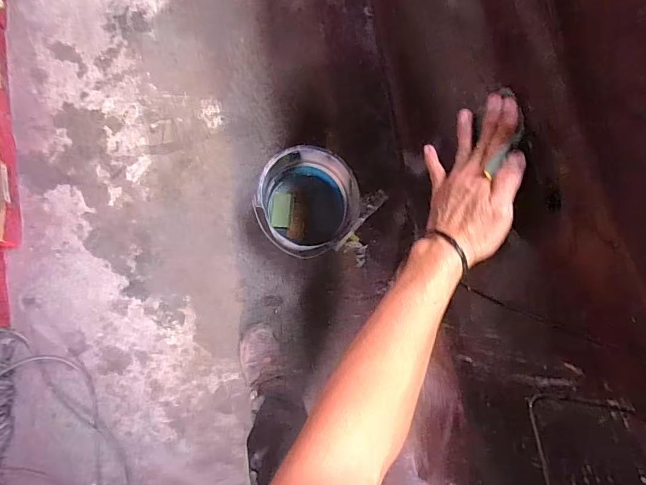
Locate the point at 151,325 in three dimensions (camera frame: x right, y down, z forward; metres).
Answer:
(-0.464, 0.224, 1.137)

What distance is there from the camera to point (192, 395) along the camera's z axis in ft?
3.724

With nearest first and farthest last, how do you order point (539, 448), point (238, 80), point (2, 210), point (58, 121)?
point (539, 448) → point (2, 210) → point (58, 121) → point (238, 80)

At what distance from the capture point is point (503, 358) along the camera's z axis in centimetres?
49.6

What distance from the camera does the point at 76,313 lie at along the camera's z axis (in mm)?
1100

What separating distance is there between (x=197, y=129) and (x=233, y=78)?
193 millimetres

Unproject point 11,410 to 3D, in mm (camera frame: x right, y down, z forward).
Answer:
(-750, 403, 1007)

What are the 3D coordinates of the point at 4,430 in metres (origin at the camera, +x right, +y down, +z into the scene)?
(-0.759, 0.449, 0.999)

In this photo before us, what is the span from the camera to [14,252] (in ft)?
3.423

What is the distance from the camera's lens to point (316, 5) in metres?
1.316

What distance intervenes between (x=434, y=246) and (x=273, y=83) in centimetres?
100.3

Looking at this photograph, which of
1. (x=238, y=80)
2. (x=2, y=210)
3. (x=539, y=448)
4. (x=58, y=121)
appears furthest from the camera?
(x=238, y=80)

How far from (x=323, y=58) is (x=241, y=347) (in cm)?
90.1

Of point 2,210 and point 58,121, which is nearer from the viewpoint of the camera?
point 2,210

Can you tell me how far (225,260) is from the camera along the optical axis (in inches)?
46.55

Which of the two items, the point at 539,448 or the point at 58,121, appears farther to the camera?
the point at 58,121

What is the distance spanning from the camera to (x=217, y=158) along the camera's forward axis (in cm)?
120.9

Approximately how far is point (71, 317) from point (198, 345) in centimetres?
33.3

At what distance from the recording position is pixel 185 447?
1115mm

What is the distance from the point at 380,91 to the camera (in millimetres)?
1288

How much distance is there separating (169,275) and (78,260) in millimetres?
231

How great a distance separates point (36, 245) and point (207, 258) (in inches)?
16.77

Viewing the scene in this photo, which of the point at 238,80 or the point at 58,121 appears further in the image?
the point at 238,80
